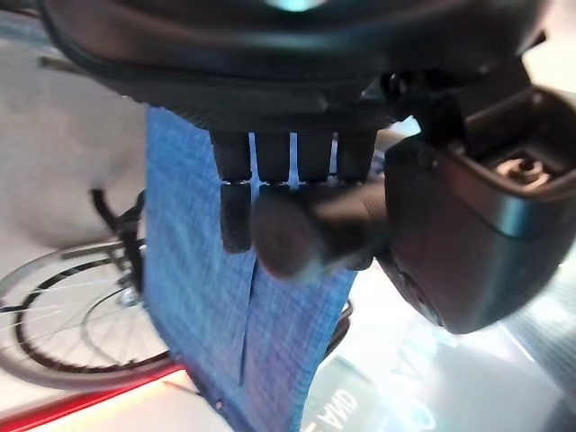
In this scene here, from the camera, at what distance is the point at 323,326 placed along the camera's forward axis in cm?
22.9

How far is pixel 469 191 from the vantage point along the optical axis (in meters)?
0.053

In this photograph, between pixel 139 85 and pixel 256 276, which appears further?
pixel 256 276

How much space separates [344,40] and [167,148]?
0.347 meters

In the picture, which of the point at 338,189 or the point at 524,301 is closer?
the point at 524,301

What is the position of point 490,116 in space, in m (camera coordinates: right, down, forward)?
(0.036, -0.021, 0.051)

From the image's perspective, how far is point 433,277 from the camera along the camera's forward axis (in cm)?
7.2

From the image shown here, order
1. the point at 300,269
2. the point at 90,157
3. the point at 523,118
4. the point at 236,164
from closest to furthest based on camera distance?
the point at 523,118 → the point at 300,269 → the point at 236,164 → the point at 90,157

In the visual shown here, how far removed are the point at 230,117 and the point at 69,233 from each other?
2.698 feet

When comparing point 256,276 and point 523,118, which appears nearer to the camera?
point 523,118

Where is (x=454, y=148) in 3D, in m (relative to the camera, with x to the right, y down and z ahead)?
(0.031, -0.016, 0.055)

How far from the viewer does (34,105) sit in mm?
540

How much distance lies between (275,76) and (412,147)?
0.035 m

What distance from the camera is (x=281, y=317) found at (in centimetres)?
26.2

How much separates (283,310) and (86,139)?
671 mm

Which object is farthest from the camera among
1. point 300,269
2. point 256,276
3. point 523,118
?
point 256,276

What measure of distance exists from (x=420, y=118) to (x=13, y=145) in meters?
0.781

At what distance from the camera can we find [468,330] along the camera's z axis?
0.070 meters

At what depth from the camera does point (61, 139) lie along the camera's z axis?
59.6cm

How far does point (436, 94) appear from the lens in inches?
2.15

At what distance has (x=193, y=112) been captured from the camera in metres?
0.064

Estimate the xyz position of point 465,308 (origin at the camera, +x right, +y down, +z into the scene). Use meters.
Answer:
(0.040, 0.020, 0.066)

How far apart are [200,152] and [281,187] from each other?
243 millimetres
